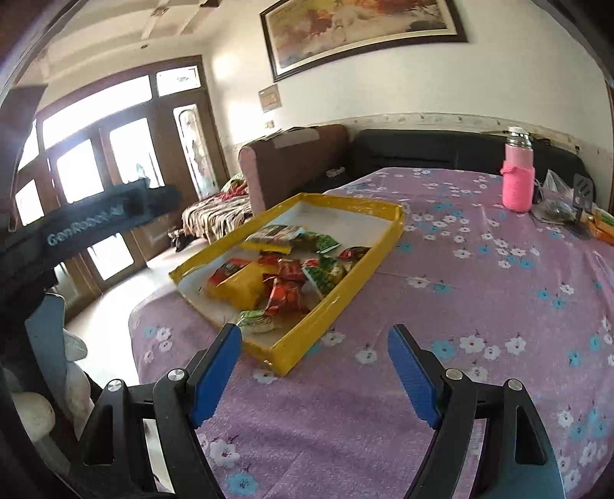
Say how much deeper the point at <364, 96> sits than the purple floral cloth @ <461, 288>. ~132 cm.
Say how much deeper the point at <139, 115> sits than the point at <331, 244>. ~156 cm.
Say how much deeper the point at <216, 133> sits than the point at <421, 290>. ~260 cm.
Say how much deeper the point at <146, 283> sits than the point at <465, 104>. ~99 cm.
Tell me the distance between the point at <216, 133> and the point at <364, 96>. ~230 cm.
